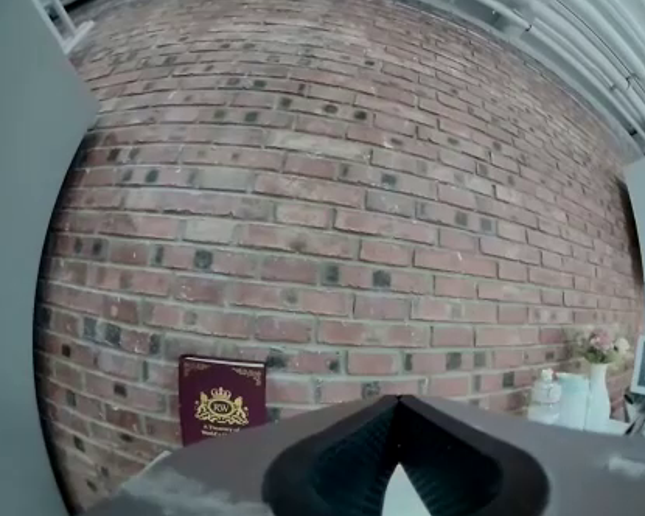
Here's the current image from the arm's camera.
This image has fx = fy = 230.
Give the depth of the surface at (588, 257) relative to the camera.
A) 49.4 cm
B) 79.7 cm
A) 49.4 cm
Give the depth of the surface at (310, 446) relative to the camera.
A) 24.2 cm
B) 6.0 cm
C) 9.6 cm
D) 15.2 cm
B) 6.0 cm
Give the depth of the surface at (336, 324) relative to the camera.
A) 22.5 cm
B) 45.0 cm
B) 45.0 cm
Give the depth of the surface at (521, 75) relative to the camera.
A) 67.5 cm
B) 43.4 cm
A) 67.5 cm
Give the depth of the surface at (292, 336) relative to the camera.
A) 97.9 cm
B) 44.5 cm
B) 44.5 cm
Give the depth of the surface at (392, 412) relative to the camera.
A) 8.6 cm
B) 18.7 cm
A) 8.6 cm
